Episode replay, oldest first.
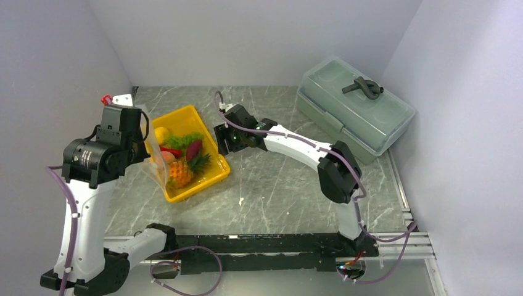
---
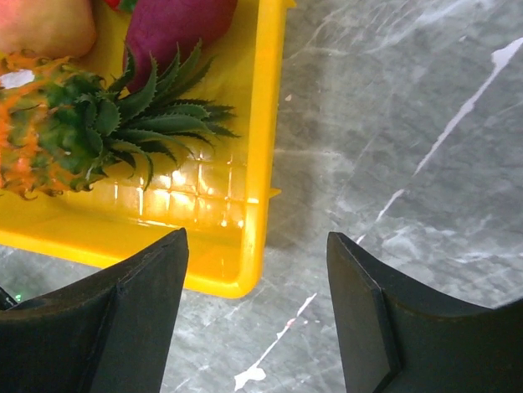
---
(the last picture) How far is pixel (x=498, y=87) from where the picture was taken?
21.6 centimetres or so.

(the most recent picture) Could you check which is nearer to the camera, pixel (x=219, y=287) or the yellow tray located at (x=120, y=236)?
Pixel (x=219, y=287) is the nearer one.

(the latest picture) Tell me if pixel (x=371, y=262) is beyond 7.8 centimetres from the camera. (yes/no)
yes

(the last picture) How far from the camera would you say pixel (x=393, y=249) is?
Depth: 25.0 centimetres.

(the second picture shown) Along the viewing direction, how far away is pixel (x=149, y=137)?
Roughly 23.9 centimetres from the viewpoint.

